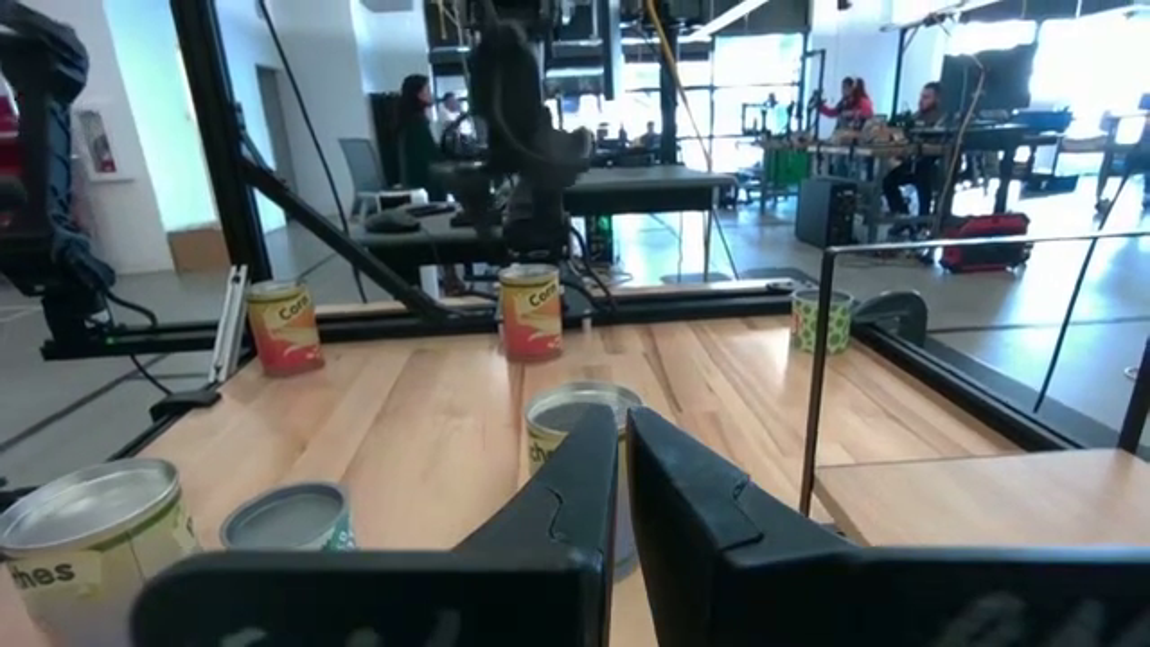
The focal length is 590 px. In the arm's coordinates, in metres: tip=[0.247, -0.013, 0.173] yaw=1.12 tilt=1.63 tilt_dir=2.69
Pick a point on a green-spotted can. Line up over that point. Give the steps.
Green-spotted can: pixel (297, 518)
Going straight down, the gripper lands: below the picture
Gap right in the picture ≈ -0.149 m
Gap up in the picture ≈ 0.149 m
Picture right, in the arm's axes = (cos(yaw), sin(yaw)) = (cos(1.12), sin(1.12)) = (0.436, 0.900)
Picture up, in the arm's axes = (-sin(yaw), cos(yaw)) = (-0.900, 0.436)
Move = gap right × picture right + gap up × picture up = -0.149 × (0.436, 0.900) + 0.149 × (-0.900, 0.436) = (-0.199, -0.069) m
Goal = tip + move = (0.247, -0.013) + (-0.199, -0.069) = (0.048, -0.082) m
Distance to move = √((-0.199)² + (-0.069)²) = 0.211 m
Already lined up (within 0.02 m)? 0.211 ≥ 0.02, so no
